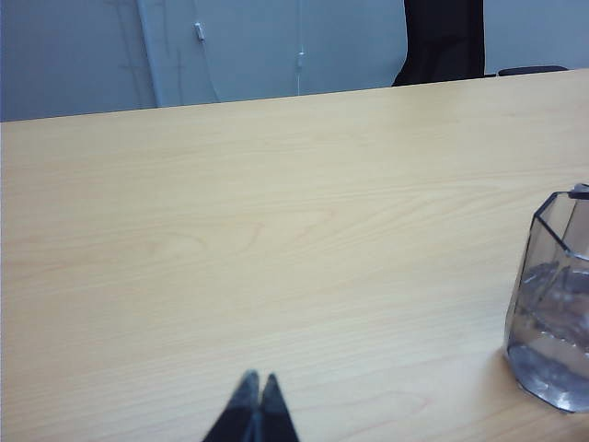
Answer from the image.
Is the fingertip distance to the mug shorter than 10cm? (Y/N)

N.

